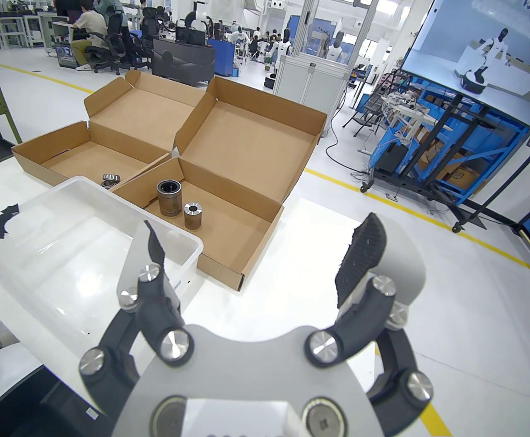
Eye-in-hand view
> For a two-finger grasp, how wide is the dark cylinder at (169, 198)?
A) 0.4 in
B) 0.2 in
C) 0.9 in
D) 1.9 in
D)
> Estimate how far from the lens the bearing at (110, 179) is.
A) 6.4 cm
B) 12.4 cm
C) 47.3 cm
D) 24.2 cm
C)
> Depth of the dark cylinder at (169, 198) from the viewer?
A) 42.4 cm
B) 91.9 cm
A)
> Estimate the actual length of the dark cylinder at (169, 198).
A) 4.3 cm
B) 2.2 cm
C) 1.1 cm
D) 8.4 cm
D)
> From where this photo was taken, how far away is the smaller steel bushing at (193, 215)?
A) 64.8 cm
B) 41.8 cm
B)
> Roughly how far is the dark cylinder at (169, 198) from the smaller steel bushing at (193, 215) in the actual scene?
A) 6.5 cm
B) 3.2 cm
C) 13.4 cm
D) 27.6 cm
A)
